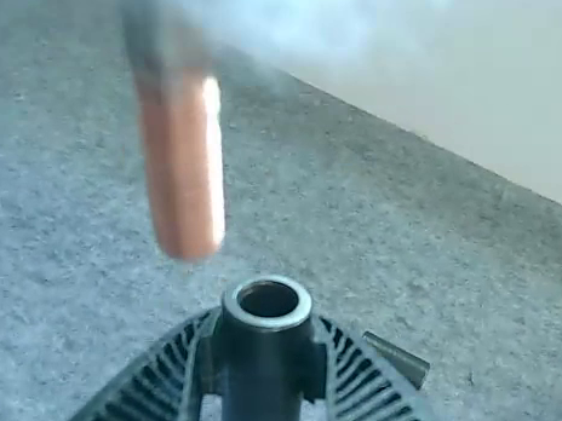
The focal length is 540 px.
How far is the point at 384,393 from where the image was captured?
9.5cm

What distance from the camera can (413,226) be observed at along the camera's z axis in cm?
36.4

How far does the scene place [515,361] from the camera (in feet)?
0.938

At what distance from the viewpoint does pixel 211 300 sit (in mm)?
282

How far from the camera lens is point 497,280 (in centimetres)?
33.6

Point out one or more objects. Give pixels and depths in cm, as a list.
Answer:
- black sleeve [262, 368]: 10.9 cm

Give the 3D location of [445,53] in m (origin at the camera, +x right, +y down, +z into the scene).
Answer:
(0.129, -0.123, 0.429)

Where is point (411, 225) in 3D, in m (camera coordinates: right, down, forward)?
(0.088, 0.010, 0.365)

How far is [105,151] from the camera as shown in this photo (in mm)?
370

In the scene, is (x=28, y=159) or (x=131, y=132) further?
(x=131, y=132)

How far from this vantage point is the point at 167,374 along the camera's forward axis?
0.329 feet

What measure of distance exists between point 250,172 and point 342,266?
0.336 feet

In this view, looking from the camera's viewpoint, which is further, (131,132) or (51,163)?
(131,132)

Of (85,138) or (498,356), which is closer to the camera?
(498,356)

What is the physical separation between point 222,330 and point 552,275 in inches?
11.94

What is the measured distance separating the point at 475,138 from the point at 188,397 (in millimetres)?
400

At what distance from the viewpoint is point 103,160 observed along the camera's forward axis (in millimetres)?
361

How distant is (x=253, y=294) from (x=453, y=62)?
0.367 metres
